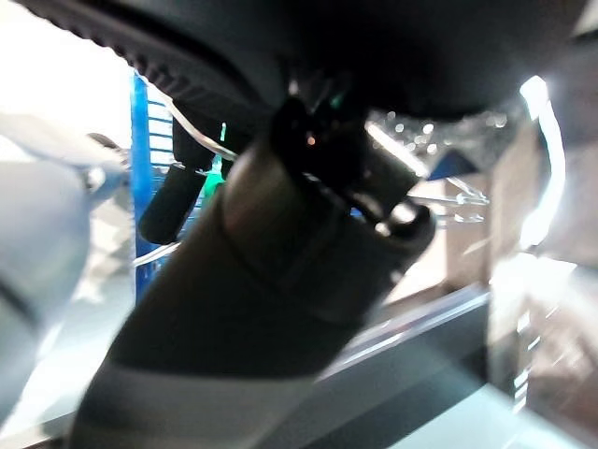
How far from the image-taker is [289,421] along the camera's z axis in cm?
50.4

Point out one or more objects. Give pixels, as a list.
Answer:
- basket (141, 140)

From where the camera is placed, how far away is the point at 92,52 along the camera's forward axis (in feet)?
1.289

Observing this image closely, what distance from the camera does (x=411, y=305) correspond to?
2.400 feet

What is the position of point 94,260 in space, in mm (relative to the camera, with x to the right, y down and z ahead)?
(-323, 33, 440)

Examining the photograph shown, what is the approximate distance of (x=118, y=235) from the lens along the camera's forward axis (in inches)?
17.69

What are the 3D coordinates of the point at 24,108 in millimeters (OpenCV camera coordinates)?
(-376, -178, 375)

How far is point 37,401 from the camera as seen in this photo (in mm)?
439

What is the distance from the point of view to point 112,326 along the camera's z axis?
1.539ft

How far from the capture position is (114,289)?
45.9cm

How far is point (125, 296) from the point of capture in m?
0.468
